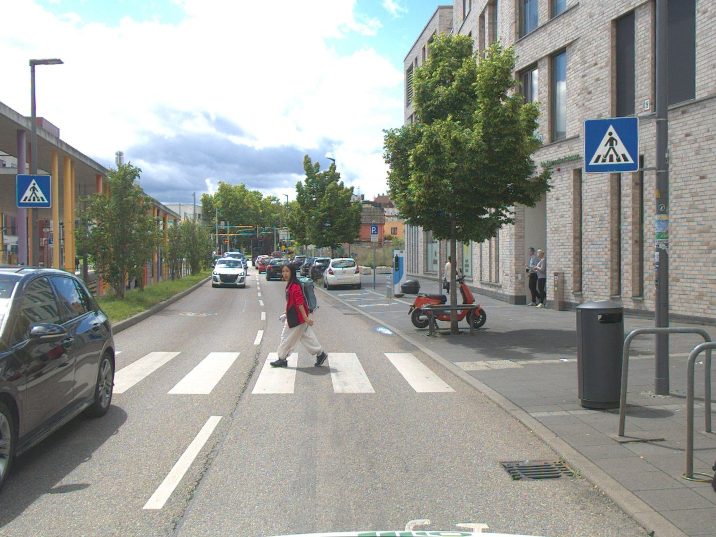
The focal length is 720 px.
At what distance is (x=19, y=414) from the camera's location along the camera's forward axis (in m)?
4.94

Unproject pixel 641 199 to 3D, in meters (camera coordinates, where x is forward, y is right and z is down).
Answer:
(17.25, 6.85, -1.59)

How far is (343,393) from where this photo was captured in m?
8.68

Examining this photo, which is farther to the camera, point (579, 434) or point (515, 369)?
point (515, 369)

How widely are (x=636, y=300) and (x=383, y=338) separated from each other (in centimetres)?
651

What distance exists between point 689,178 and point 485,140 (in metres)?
4.74

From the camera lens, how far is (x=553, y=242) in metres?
20.9

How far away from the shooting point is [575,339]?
13.6 meters

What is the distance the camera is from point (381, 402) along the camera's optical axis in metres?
8.18

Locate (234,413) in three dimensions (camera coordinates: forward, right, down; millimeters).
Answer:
(7589, -1291, 1442)

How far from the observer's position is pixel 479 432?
683cm

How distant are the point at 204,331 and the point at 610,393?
10603 mm

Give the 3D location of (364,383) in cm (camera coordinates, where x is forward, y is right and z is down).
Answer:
(943, 9, 142)

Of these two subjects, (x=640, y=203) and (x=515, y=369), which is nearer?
(x=515, y=369)

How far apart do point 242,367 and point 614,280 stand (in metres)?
11.0

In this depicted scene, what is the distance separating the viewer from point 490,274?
27191 millimetres

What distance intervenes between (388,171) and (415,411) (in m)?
9.08

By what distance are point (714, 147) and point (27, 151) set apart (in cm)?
2269

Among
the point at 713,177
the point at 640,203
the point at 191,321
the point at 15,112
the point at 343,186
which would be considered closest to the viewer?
the point at 713,177

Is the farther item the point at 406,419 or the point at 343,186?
the point at 343,186

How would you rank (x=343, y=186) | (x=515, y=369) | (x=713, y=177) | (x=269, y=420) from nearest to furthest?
(x=269, y=420) < (x=515, y=369) < (x=713, y=177) < (x=343, y=186)

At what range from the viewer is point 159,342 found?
14.0 m

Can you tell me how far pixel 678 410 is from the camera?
7.14 m
